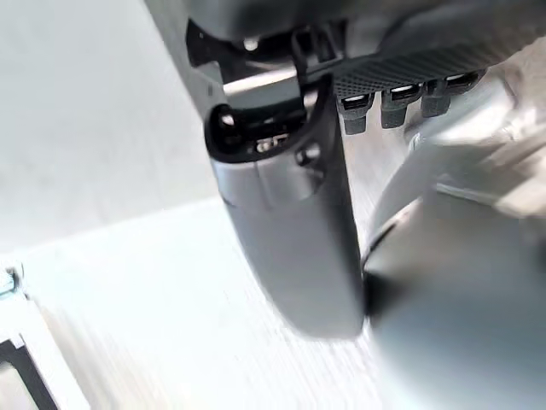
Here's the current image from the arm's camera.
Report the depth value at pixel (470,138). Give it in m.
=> Its depth is about 0.222 meters.
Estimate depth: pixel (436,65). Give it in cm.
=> 6.2 centimeters or so.
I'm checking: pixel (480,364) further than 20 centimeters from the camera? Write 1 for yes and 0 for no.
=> 0
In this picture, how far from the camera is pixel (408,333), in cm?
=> Somewhere near 10.3 centimeters.
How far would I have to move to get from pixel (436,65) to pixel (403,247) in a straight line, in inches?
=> Approximately 4.3 inches.
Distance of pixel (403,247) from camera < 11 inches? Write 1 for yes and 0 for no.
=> 1
